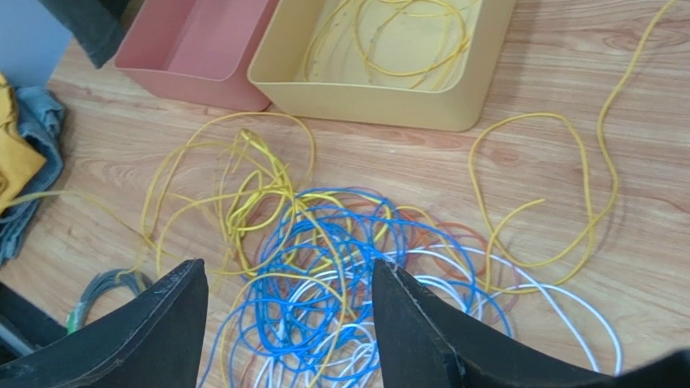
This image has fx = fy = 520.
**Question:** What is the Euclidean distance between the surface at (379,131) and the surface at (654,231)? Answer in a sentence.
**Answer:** A straight line from the surface at (379,131) to the surface at (654,231) would be 19.8 cm long.

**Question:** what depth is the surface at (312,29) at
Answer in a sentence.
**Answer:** The surface at (312,29) sits 49.4 cm from the camera.

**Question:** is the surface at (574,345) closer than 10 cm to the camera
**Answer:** no

